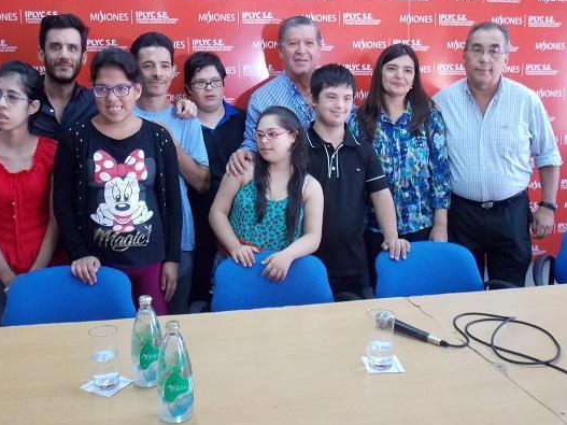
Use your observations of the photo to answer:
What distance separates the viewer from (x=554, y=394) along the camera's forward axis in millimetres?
1375

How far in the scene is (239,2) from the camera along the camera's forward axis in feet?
10.7

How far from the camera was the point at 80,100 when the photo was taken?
262 centimetres

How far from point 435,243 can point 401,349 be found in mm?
941

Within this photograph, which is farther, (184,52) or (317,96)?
(184,52)

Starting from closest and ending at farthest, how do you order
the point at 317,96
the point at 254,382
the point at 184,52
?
the point at 254,382 < the point at 317,96 < the point at 184,52

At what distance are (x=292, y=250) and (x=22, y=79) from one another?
53.1 inches

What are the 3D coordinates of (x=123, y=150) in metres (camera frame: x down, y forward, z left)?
(-0.26, 2.25, 0.66)

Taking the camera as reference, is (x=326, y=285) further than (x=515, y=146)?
No

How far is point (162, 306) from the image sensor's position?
2.44m

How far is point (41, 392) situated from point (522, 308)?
156cm

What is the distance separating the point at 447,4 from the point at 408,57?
1.01 metres

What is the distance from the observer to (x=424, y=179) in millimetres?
2892

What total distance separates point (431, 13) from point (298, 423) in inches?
119

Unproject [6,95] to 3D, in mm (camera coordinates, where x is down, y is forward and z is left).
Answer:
(-489, 2246, 1154)

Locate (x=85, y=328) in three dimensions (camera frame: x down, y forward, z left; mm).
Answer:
(369, 1725, 629)

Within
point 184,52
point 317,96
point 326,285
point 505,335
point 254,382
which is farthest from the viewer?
point 184,52

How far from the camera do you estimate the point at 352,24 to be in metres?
3.43

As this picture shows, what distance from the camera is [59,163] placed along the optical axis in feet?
7.35

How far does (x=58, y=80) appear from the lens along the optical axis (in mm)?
2586

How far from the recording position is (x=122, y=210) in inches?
88.0

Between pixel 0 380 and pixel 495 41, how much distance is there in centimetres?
277

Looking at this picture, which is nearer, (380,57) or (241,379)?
(241,379)
